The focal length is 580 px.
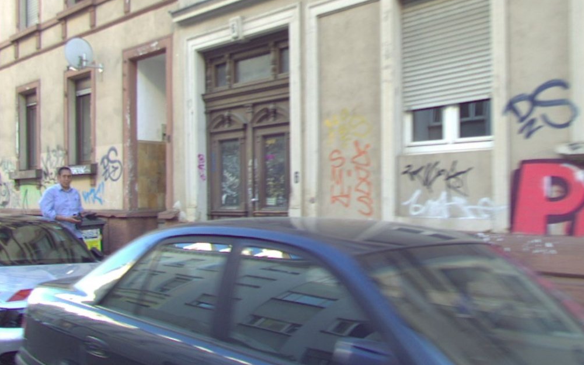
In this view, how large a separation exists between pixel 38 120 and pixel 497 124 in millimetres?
10619

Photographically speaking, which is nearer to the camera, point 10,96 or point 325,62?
point 325,62

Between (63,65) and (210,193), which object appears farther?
(63,65)

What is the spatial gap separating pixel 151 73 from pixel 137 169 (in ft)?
5.90

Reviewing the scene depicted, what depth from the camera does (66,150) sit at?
1245 cm

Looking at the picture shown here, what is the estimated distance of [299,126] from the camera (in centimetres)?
770

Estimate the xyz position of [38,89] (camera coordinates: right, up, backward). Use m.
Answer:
(-5.67, 2.04, -13.48)

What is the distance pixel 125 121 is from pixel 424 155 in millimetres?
6310

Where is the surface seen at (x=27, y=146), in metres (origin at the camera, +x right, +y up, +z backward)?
(-6.30, 0.84, -14.35)

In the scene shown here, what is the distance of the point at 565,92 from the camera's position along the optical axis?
5.30 meters

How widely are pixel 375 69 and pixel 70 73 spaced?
7836mm

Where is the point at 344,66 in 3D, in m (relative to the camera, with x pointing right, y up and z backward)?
(0.67, 1.39, -7.21)

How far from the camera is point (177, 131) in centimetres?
965

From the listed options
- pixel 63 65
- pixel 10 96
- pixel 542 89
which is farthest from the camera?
pixel 10 96

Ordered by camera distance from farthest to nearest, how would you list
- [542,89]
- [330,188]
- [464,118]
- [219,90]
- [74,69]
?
1. [74,69]
2. [219,90]
3. [330,188]
4. [464,118]
5. [542,89]

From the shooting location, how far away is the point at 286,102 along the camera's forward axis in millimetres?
8179

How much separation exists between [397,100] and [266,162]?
8.36ft

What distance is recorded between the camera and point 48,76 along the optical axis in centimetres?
1310

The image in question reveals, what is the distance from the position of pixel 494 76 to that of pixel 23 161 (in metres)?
11.9

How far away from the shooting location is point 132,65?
10.8m

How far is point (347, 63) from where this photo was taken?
718cm

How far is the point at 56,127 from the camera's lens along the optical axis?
1276 centimetres

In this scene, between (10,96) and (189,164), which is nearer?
(189,164)
